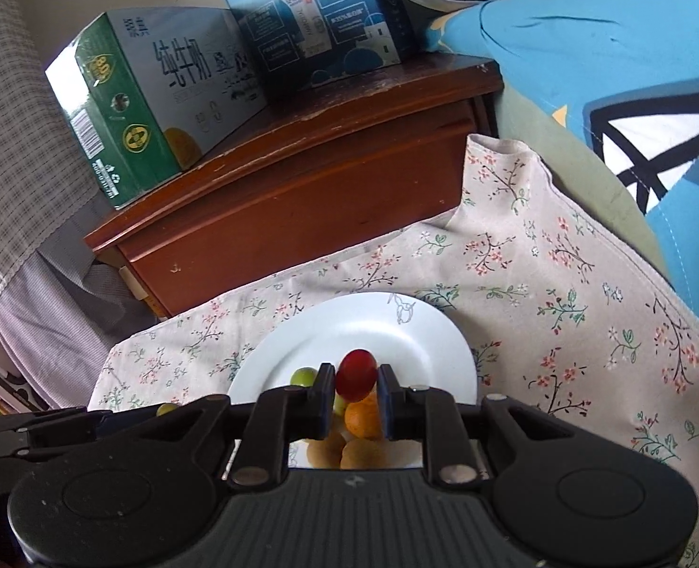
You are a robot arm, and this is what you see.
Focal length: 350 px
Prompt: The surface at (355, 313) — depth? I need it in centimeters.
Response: 31.6 centimeters

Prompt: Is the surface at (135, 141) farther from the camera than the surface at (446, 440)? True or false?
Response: True

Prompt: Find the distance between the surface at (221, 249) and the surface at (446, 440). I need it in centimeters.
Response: 36.5 centimeters

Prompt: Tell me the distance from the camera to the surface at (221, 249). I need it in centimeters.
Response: 38.4 centimeters

